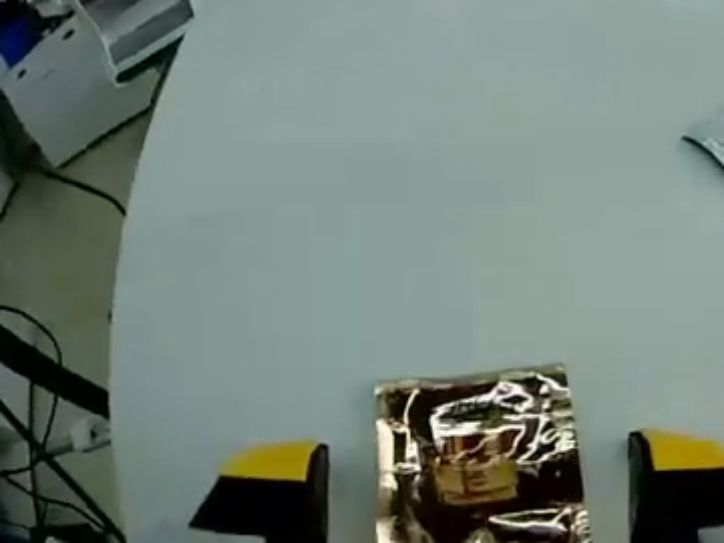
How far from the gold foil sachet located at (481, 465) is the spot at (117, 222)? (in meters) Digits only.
1.752
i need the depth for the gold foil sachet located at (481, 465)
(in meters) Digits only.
0.117
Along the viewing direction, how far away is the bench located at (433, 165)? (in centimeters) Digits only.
19.1
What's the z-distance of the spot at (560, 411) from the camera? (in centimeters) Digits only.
11.9
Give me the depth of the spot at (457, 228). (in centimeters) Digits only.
16.8
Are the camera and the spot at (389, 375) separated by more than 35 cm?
no
